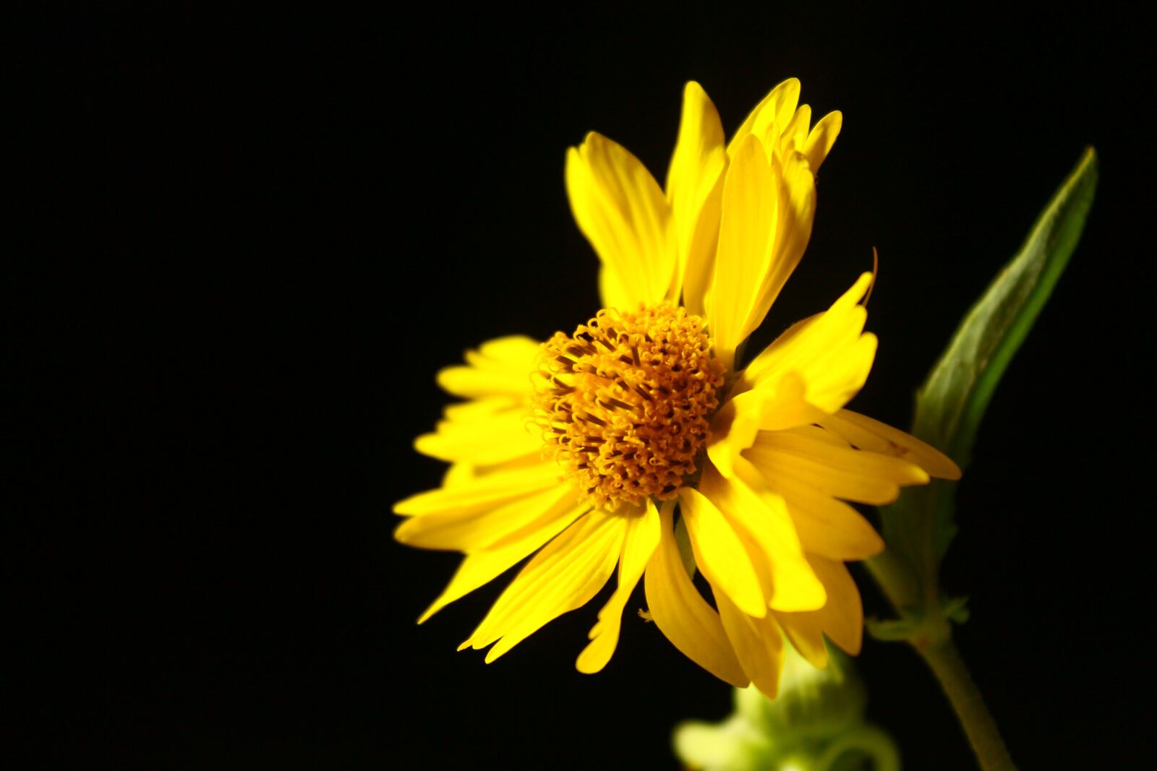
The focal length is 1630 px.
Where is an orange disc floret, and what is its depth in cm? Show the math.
Pixel: (628, 402)
Edges: (590, 499), (664, 303)
Size in the image = √((664 - 590)² + (499 - 303)²) = 210 px
Actual size ≈ 1.6 cm
Distance from the camera = focal length · actual size / size in the image = 1630 · 1.6 / 210 = 12.4 cm
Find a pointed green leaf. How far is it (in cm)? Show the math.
Pixel: (981, 372)
Edges: (898, 556), (1085, 150)
Size in the image = √((1085 - 898)² + (556 - 150)²) = 447 px
Actual size ≈ 3.3 cm
Distance from the camera = focal length · actual size / size in the image = 1630 · 3.3 / 447 = 12.0 cm
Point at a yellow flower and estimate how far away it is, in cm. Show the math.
Pixel: (677, 416)
Edges: (603, 666), (784, 83)
Size in the image = √((784 - 603)² + (666 - 83)²) = 610 px
Actual size ≈ 4.6 cm
Distance from the camera = focal length · actual size / size in the image = 1630 · 4.6 / 610 = 12.3 cm
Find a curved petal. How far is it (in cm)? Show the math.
Pixel: (742, 248)
Edges: (726, 365), (756, 136)
Size in the image = √((756 - 726)² + (365 - 136)²) = 231 px
Actual size ≈ 1.7 cm
Distance from the camera = focal length · actual size / size in the image = 1630 · 1.7 / 231 = 12.0 cm
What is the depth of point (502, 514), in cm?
13.0
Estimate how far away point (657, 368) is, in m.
0.123
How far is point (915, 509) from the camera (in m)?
0.123
